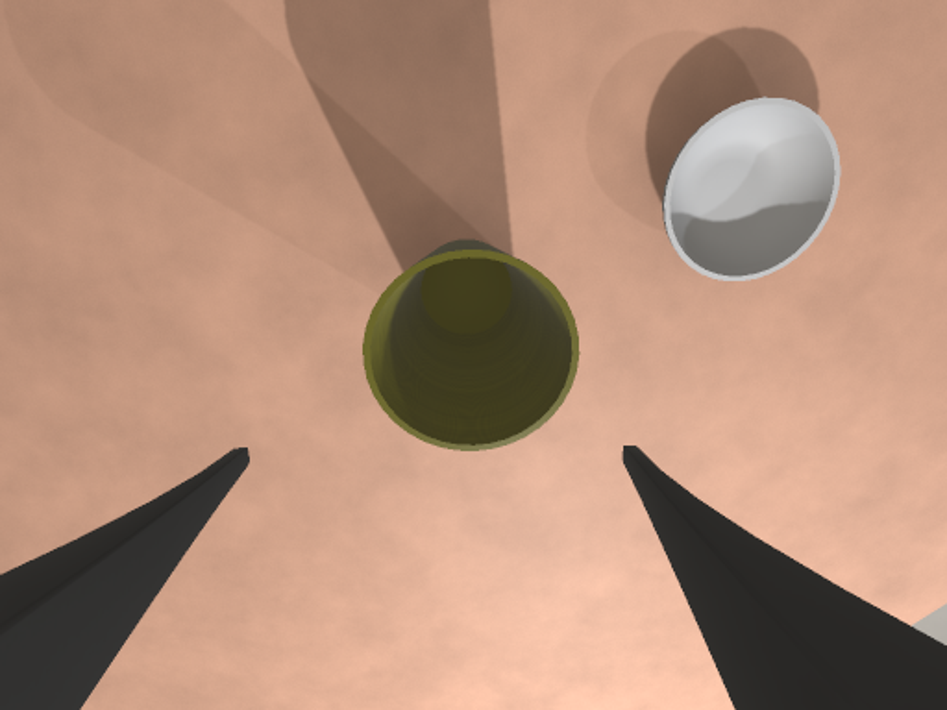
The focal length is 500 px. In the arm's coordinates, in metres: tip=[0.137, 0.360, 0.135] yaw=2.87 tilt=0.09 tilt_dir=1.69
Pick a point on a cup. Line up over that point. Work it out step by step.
Cup: at (470, 348)
Going straight down, the gripper lands at: (448, 273)
Offset right in the image: about 0.013 m
Offset up in the image: about -0.041 m
Image right, in the arm's axes = (cos(yaw), sin(yaw)) = (cos(2.87), sin(2.87)) = (-0.963, 0.268)
Image up, in the arm's axes = (-sin(yaw), cos(yaw)) = (-0.268, -0.963)
Move = offset right * image right + offset up * image up = 0.013 * (-0.963, 0.268) + (-0.041) * (-0.268, -0.963) = (-0.002, 0.043) m
New position = tip + move = (0.137, 0.360) + (-0.002, 0.043) = (0.135, 0.403) m
Distance to move = sqrt((-0.002)^2 + 0.043^2) = 0.043 m
Lined up before the move (within 0.02 m)? 0.043 >= 0.02, so no
